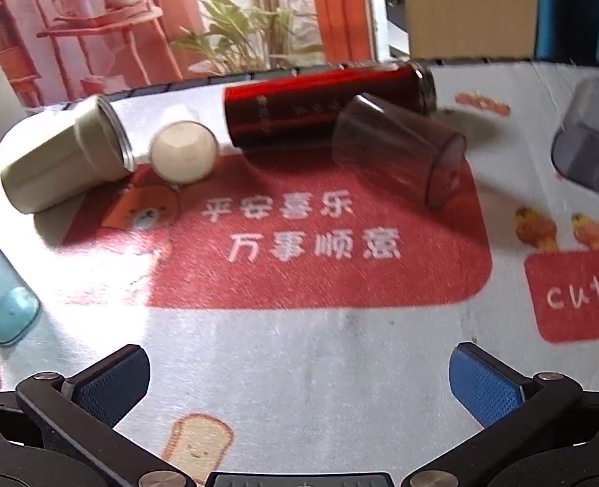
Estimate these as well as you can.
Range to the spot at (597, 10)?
I'd say 440 mm.
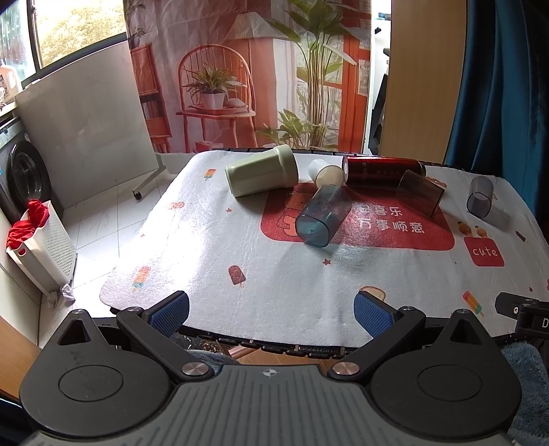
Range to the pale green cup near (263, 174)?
I'd say 475 mm.
